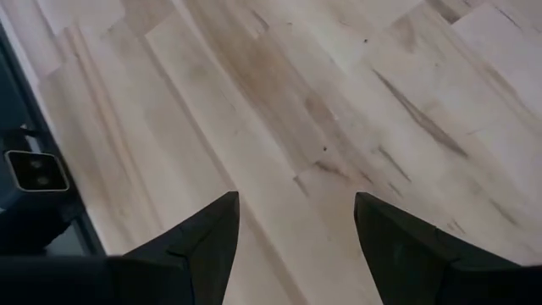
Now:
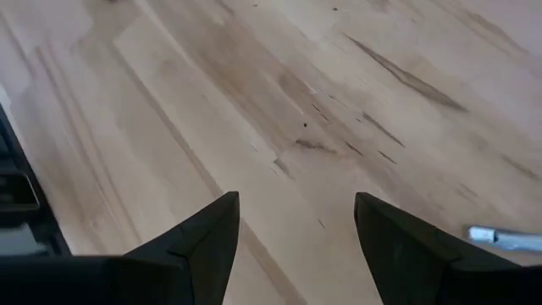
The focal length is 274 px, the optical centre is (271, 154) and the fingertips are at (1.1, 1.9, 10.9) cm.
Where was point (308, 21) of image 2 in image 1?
[339, 49]
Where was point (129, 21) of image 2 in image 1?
[162, 17]
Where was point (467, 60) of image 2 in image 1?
[477, 111]
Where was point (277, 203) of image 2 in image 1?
[292, 216]
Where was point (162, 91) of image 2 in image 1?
[191, 95]
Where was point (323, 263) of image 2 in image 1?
[328, 271]
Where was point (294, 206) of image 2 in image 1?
[308, 220]
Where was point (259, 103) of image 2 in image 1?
[284, 122]
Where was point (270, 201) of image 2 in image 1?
[287, 213]
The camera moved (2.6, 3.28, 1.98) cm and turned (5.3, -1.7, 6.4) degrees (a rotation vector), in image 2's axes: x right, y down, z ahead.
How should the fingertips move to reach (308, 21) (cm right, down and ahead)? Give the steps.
In image 1: (339, 49)
Lens distortion: small
Corrected for the turn = (339, 49) rotated by (-5.3, 1.7, -6.4) degrees = (335, 69)
Shift in y = 69 - 21 = 48 px
Pixels from centre = 69 - 154 = -85 px
Depth = (focal length × move down - pixels from centre × move ahead) / shift = (274 × 3.28 - (-85) × 1.98) / 48 = (898.72 - (-168.3)) / 48 = 1067.02 / 48 = 22.2 cm
Right of the camera = (x - centre x) × depth / focal length = (308 - 271) × 22.2 / 274 = 3.0 cm
Down from the camera = (y - centre y) × depth / focal length = (21 - 154) × 22.2 / 274 = -10.8 cm
Offset = (right, down, depth) - fingertips = (3.0, -10.8, 22.2) - (1.1, 1.9, 10.9) = (1.9, -12.7, 11.3) cm
Between the fingers? no
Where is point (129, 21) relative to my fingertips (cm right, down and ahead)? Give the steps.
In image 1: (162, 17)
Lens distortion: small
Corrected for the turn = (162, 17) rotated by (-5.3, 1.7, -6.4) degrees = (163, 60)
Shift in y = 60 - 21 = 39 px
Pixels from centre = 60 - 154 = -94 px
Depth = (focal length × move down - pixels from centre × move ahead) / shift = (274 × 3.28 - (-94) × 1.98) / 39 = (898.72 - (-186.12)) / 39 = 1084.84 / 39 = 27.8 cm
Right of the camera ≈ -14.6 cm
Down from the camera ≈ -13.6 cm
Offset = (right, down, depth) - fingertips = (-14.6, -13.6, 27.8) - (1.1, 1.9, 10.9) = (-15.7, -15.5, 16.9) cm
Between the fingers? no
